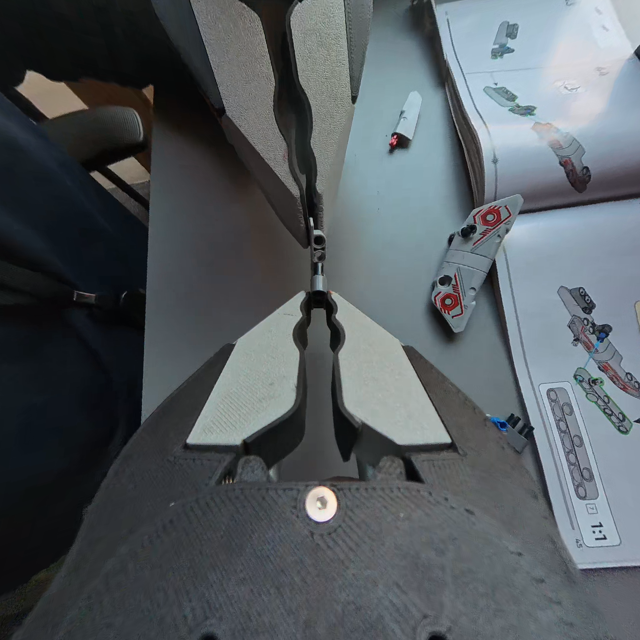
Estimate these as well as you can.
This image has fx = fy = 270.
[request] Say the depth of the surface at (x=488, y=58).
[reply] 0.195 m
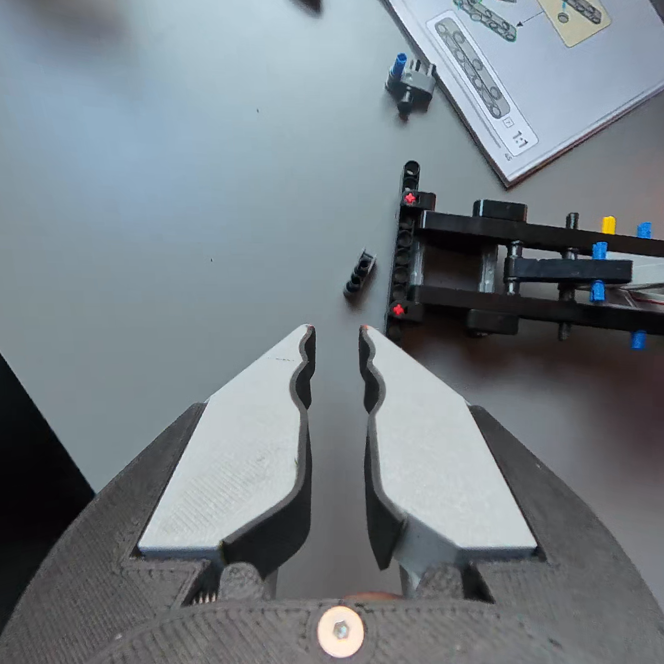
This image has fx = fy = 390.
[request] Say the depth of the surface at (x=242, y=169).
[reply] 0.186 m
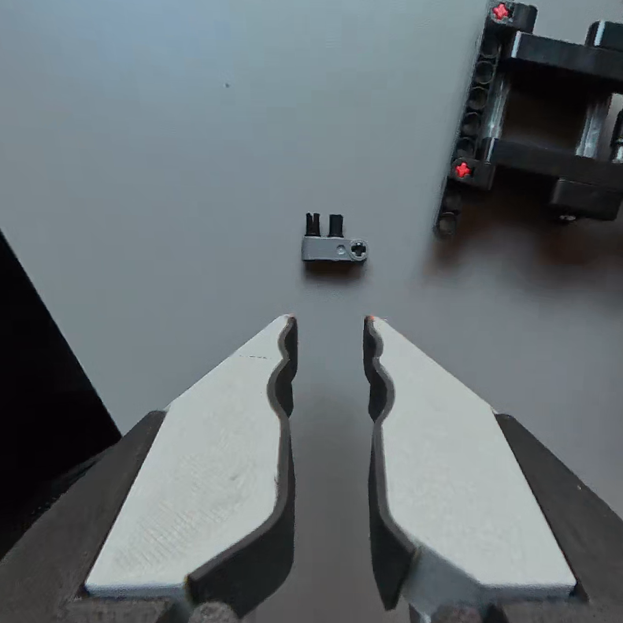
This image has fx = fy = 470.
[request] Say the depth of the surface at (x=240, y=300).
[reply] 0.172 m
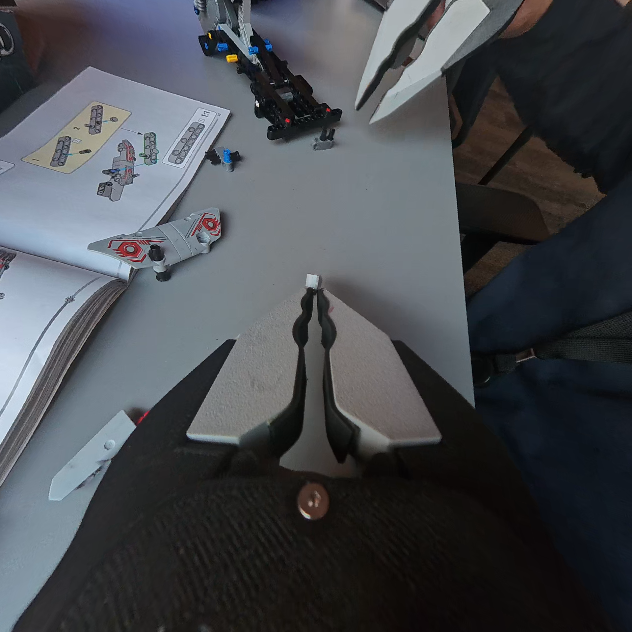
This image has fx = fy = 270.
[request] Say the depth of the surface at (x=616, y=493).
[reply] 0.154 m
